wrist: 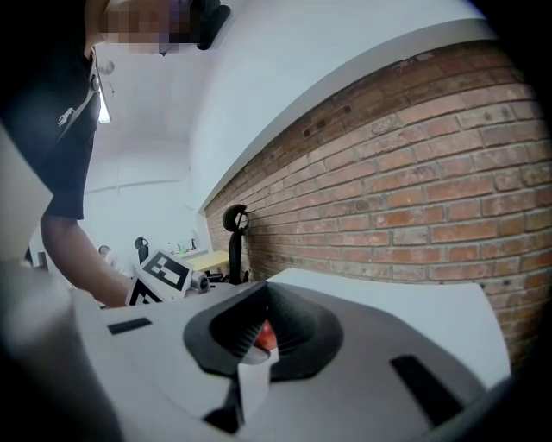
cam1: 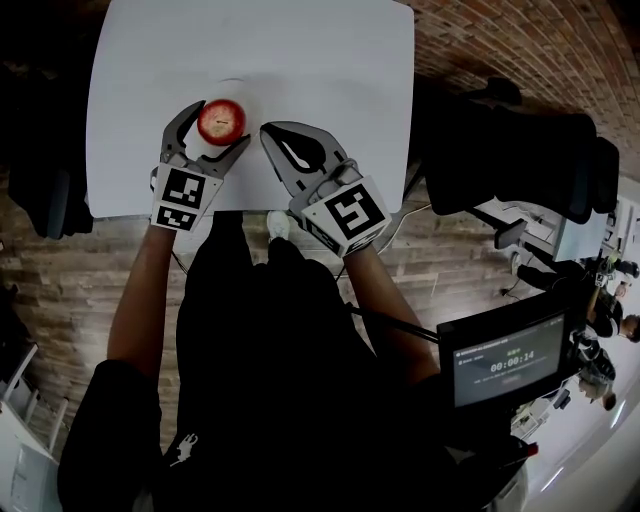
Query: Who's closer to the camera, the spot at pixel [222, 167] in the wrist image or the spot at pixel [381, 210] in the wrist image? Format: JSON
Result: {"estimate": "spot at pixel [381, 210] in the wrist image"}
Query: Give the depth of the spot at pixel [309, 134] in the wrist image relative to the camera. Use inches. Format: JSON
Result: {"estimate_in": 19}
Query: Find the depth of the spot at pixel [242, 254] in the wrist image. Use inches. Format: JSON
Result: {"estimate_in": 44}
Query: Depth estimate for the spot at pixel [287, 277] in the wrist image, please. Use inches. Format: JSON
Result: {"estimate_in": 23}
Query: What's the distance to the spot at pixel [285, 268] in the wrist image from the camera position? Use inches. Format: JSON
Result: {"estimate_in": 28}
